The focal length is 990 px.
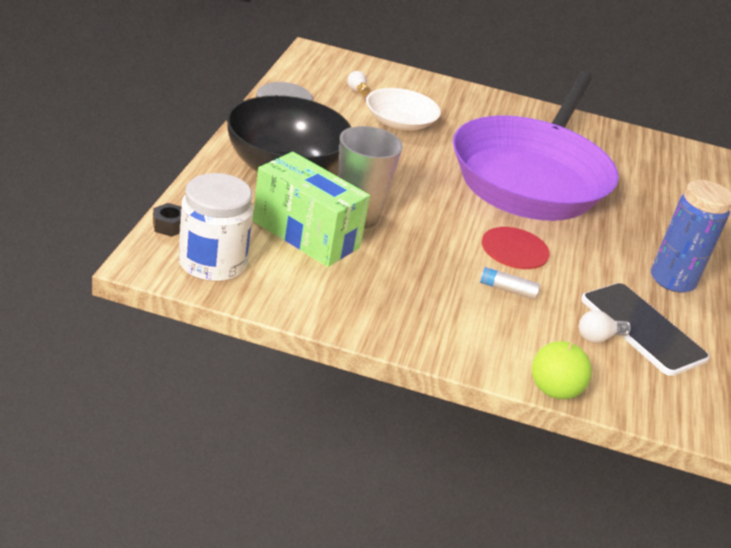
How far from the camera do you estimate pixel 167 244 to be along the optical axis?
3.835 ft

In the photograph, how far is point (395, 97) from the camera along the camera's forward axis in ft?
5.07

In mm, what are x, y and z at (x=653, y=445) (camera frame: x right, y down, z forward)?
(303, 180, 1035)

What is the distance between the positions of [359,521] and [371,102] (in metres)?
0.80

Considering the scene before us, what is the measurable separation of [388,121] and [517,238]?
0.968 ft

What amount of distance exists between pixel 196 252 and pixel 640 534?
4.050 ft

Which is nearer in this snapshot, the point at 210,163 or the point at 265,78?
the point at 210,163

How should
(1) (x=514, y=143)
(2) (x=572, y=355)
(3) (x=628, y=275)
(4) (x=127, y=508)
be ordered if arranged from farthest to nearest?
(4) (x=127, y=508) > (1) (x=514, y=143) > (3) (x=628, y=275) > (2) (x=572, y=355)

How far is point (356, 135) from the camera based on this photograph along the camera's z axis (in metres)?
1.25

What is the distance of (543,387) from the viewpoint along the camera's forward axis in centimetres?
104.0

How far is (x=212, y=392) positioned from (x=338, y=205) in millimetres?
1012

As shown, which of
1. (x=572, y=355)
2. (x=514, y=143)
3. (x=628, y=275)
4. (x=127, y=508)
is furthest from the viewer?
(x=127, y=508)

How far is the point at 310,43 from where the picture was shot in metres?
1.70

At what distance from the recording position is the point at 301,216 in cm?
117.6

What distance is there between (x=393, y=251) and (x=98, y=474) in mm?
904

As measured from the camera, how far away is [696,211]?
119.2 cm

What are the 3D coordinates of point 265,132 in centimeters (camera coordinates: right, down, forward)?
(-14.0, -19.8, 138.2)

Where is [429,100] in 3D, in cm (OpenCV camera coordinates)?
(10.0, -26.9, 153.1)

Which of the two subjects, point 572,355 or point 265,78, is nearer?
point 572,355

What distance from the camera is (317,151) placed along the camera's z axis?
54.28 inches

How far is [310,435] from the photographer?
2.01 metres

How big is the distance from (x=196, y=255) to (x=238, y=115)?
1.026 feet
